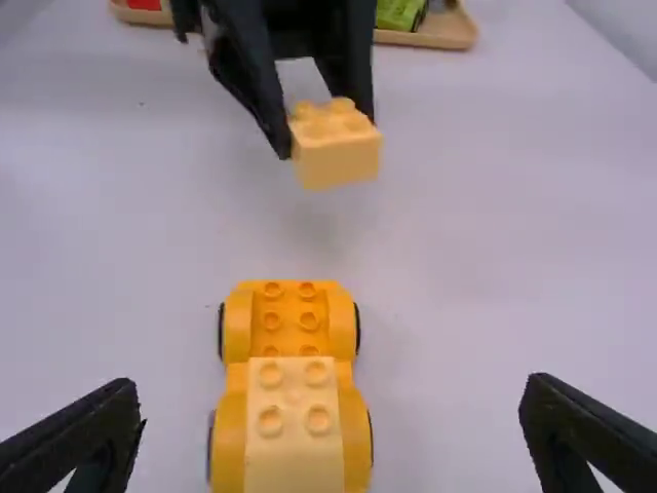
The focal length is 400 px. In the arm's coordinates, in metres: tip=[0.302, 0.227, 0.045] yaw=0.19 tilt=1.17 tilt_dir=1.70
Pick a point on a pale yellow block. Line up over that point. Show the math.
Pale yellow block: at (293, 452)
Spot straight below the gripper: (314, 453)
Offset right in the image ≈ -0.007 m
Offset up in the image ≈ 0.000 m
Image right, in the arm's axes = (cos(yaw), sin(yaw)) = (cos(0.19), sin(0.19)) = (0.982, 0.189)
Image up, in the arm's axes = (-sin(yaw), cos(yaw)) = (-0.189, 0.982)
Move = offset right · image right + offset up · image up = -0.007 · (0.982, 0.189) + 0.000 · (-0.189, 0.982) = (-0.007, -0.001) m
Goal = tip + move = (0.302, 0.227) + (-0.007, -0.001) = (0.295, 0.226) m
Distance to move = √((-0.007)² + (-0.001)²) = 0.007 m
Lined up already (within 0.02 m)? 0.007 < 0.02, so yes
